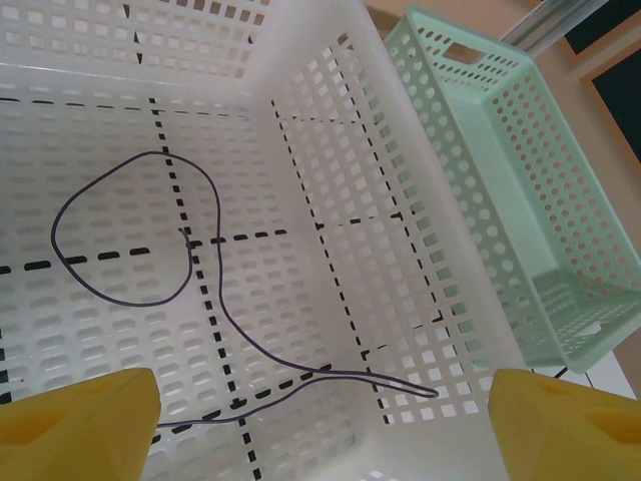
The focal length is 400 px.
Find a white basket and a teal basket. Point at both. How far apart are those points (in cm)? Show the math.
White basket: at (355, 271), depth ≈ 27.9 cm
Teal basket: at (559, 256), depth ≈ 49.5 cm
Difference in the image plane ≈ 27.8 cm
Depth difference = 49.5 − 27.9 = 21.6 cm
Total distance = √(difference in the image plane² + depth difference²) = √(27.8² + 21.6²) = 35.2 cm
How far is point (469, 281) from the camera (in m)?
0.21
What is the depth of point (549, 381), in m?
0.08
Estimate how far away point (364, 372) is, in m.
0.27
